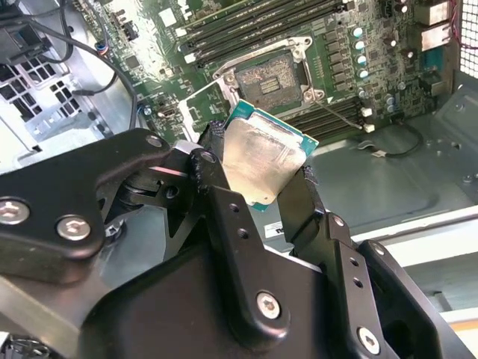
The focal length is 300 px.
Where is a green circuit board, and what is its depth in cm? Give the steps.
Location: (157, 35)
Endpoints: (123, 71), (440, 71)
Apparent size = 440 − 123 = 317 px
True size ≈ 31.6 cm
Distance from the camera = focal length × true size ÷ apparent size = 300 × 31.6 ÷ 317 = 29.9 cm
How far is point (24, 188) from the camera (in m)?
0.06
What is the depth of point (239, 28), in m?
0.28
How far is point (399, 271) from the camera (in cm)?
10.3
